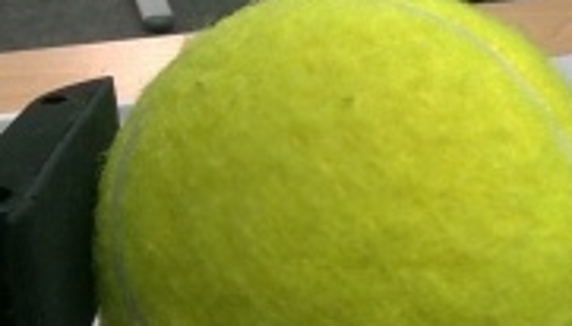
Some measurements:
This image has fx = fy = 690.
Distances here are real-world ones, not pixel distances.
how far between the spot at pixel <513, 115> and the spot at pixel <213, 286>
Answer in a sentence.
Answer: A string stretched from the spot at pixel <513, 115> to the spot at pixel <213, 286> would measure 1.5in.
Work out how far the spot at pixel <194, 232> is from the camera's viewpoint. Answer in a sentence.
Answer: The spot at pixel <194, 232> lies at roughly 3.0in from the camera.
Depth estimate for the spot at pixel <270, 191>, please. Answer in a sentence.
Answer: Seen from the camera, the spot at pixel <270, 191> lies at a depth of 2.9in.
